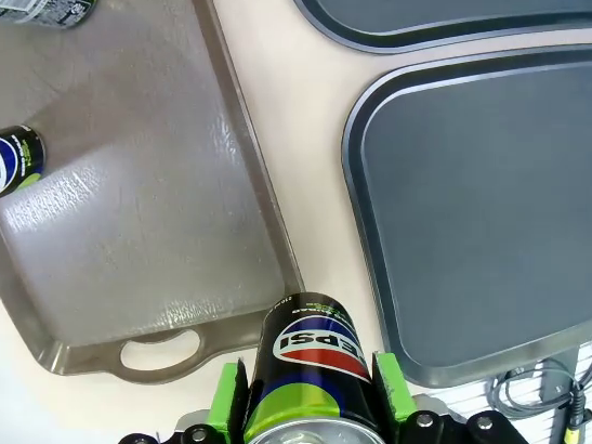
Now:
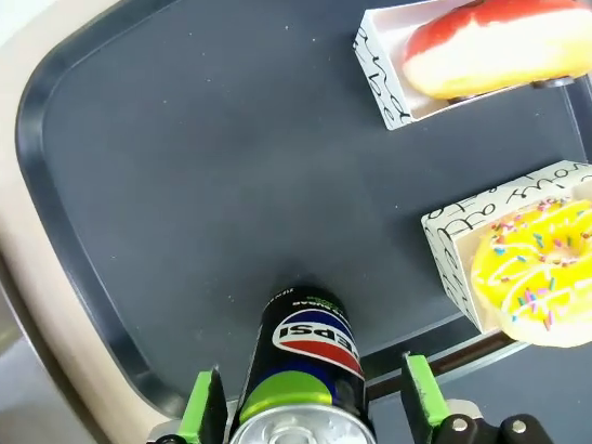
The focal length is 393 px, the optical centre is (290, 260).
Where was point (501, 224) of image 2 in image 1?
out of view
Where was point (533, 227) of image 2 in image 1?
out of view
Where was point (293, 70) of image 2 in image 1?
out of view
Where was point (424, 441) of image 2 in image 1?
on the gripper
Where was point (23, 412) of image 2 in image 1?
[113, 75]
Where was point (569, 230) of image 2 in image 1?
out of view
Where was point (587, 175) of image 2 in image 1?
out of view
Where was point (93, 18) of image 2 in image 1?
out of view
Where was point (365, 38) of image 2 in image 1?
out of view
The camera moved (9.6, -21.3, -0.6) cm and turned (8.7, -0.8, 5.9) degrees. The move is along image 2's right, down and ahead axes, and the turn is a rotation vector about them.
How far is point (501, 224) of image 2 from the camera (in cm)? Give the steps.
In image 1: out of view, so can't triangulate
Depth by eye ~ 16.7 cm
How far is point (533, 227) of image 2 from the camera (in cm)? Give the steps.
In image 1: out of view, so can't triangulate
Depth by eye ~ 16.1 cm
